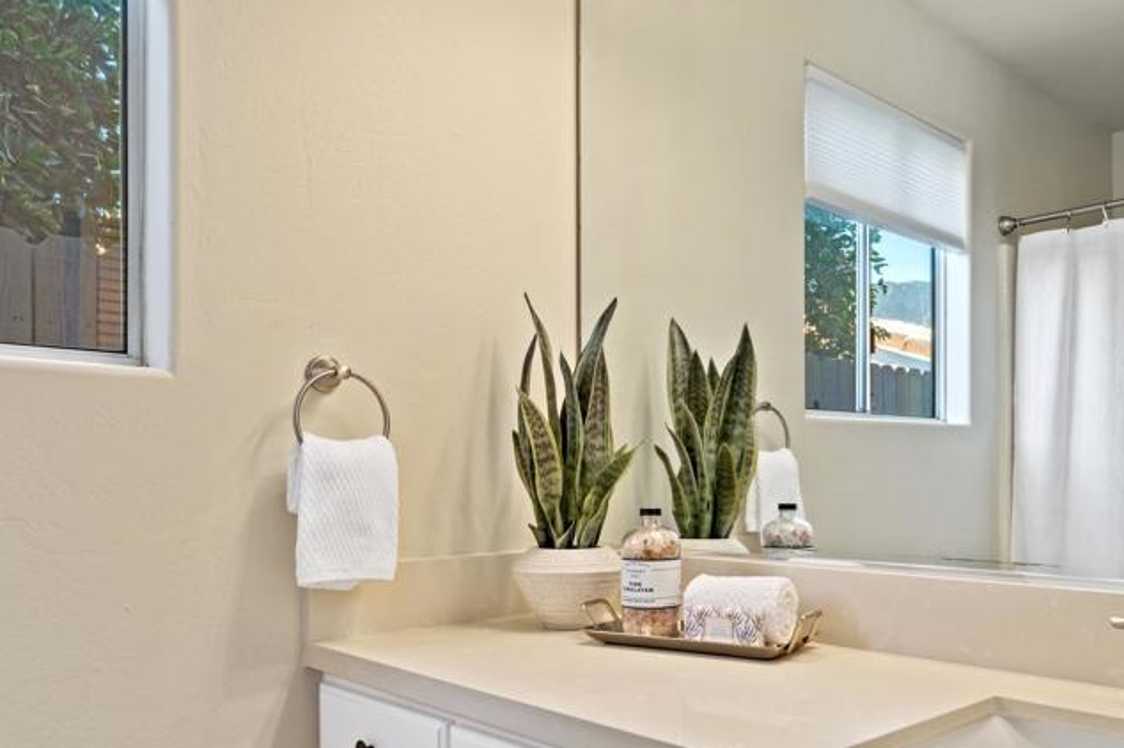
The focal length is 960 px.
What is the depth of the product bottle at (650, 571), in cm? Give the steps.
Endpoints: (652, 506), (651, 636)
Physical size ~ 20.5 cm
Apparent size = sqrt((652 - 651)**2 + (636 - 506)**2) = 130 px
Distance from the camera = focal length * physical size / apparent size = 960 * 20.5 / 130 = 151.4 cm
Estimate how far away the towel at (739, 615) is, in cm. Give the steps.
Endpoints: (680, 609), (799, 612)
Physical size ~ 17.6 cm
Apparent size = sqrt((799 - 680)**2 + (612 - 609)**2) = 119 px
Distance from the camera = focal length * physical size / apparent size = 960 * 17.6 / 119 = 142.0 cm
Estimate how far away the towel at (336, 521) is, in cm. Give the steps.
Endpoints: (343, 439), (343, 590)
Physical size ~ 23.6 cm
Apparent size = 590 - 439 = 151 px
Distance from the camera = focal length * physical size / apparent size = 960 * 23.6 / 151 = 150.0 cm
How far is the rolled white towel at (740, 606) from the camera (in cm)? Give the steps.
Endpoints: (680, 609), (799, 612)
Physical size ~ 17.6 cm
Apparent size = sqrt((799 - 680)**2 + (612 - 609)**2) = 119 px
Distance from the camera = focal length * physical size / apparent size = 960 * 17.6 / 119 = 142.0 cm
